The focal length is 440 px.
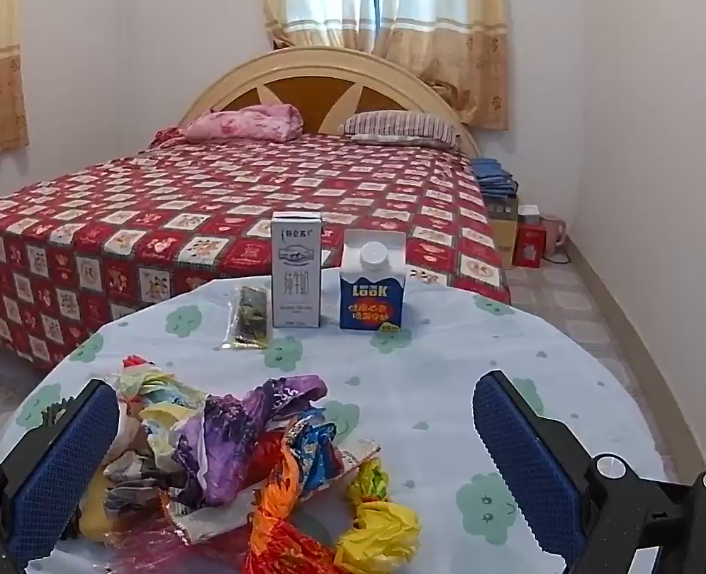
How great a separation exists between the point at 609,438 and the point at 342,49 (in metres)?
2.565

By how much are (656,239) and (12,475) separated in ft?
6.113

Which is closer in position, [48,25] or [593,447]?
[593,447]

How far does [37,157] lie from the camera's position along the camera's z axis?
2.091 meters

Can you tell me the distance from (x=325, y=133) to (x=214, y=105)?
30.92 inches

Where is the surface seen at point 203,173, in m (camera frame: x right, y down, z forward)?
(-0.513, -0.394, 1.421)

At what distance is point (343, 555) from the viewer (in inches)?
8.10

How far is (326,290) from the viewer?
602 millimetres

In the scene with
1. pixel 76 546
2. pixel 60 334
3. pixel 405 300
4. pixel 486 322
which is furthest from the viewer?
pixel 60 334

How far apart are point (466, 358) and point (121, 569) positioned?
37.2 centimetres

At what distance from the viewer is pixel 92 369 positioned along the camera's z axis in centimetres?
38.6

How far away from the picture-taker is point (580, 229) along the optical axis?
7.663ft

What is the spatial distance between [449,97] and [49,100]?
248.1 cm

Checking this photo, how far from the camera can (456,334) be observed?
19.55 inches

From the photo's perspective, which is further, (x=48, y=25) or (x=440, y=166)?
(x=48, y=25)

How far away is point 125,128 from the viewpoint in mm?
2839

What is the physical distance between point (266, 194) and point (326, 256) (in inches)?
19.37

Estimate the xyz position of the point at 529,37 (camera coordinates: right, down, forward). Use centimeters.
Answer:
(109.6, -141.9, 212.7)

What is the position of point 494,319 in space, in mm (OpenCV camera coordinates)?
(176, 42, 524)

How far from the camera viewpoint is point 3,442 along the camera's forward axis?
0.271 m

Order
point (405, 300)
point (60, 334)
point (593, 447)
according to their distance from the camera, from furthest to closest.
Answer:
point (60, 334) → point (405, 300) → point (593, 447)

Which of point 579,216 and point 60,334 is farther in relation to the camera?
point 579,216

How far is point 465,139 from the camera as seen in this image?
241.6cm
